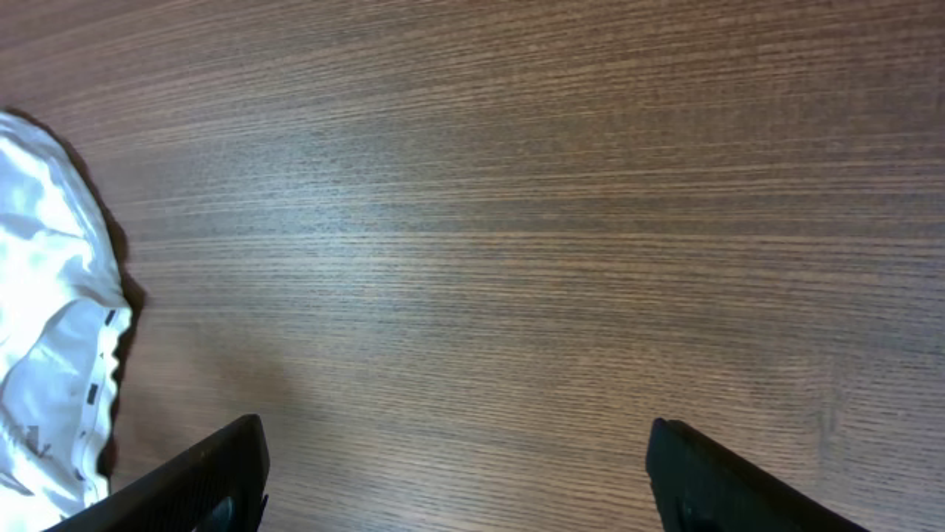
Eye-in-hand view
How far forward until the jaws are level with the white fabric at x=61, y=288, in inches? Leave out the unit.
7.7

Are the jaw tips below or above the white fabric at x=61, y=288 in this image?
below

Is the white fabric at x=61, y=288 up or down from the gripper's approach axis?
down

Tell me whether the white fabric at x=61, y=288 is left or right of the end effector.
left

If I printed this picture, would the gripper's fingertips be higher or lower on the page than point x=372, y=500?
higher

